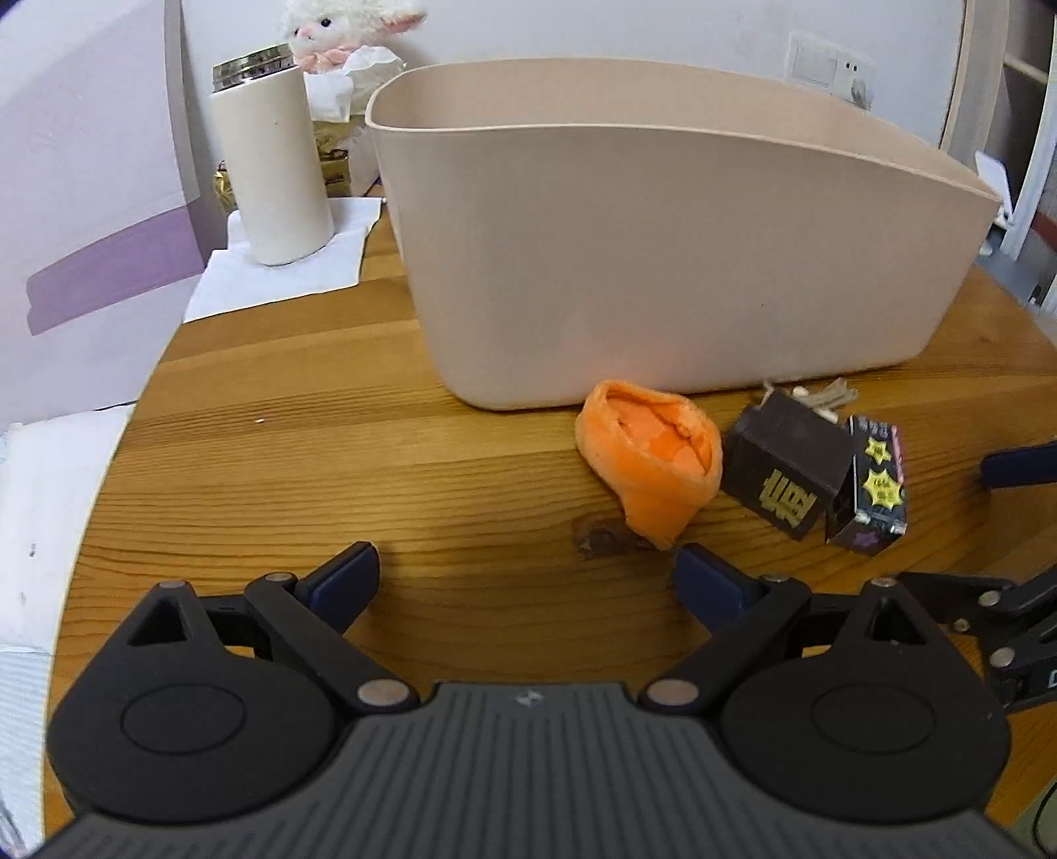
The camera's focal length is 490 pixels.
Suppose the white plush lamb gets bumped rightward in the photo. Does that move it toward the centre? Yes
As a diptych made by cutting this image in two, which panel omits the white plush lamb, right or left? Right
